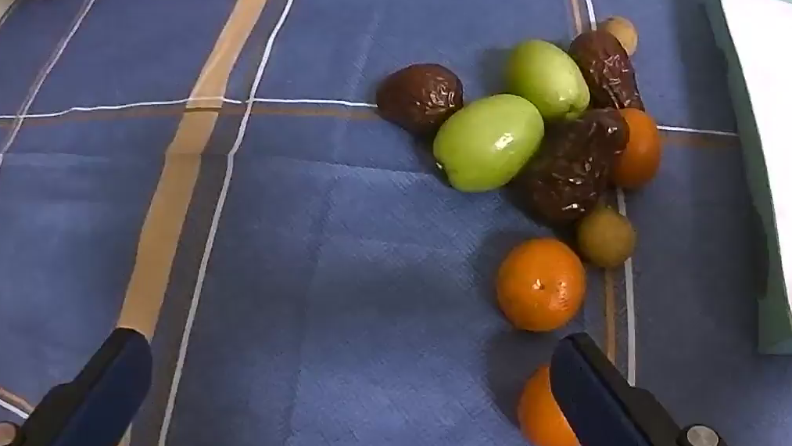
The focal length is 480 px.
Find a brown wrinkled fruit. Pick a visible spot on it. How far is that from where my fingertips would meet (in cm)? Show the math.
Where the fingertips would meet: pixel (344, 316), depth ≈ 13.1 cm
Brown wrinkled fruit: pixel (418, 98), depth ≈ 21.8 cm
Forward = object depth - fingertip depth = 21.8 - 13.1 = 8.7 cm
Right of the fingertips ≈ 3.4 cm
Down from the fingertips ≈ -7.8 cm
Distance = √(forward² + right² + down²) = √(8.7² + 3.4² + (-7.8)²) = 12.2 cm
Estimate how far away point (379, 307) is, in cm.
19.9
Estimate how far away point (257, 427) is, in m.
0.184
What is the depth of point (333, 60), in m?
0.276
